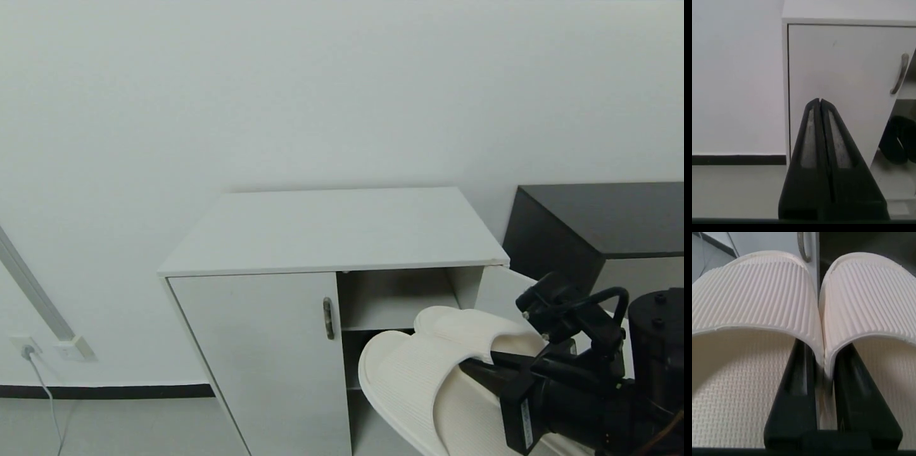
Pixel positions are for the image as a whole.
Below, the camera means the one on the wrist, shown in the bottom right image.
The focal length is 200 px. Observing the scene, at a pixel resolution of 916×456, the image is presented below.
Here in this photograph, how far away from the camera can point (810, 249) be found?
478 mm

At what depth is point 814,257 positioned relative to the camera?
19.59 inches

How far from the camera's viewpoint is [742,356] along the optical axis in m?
0.197

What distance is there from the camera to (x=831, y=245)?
55.0cm
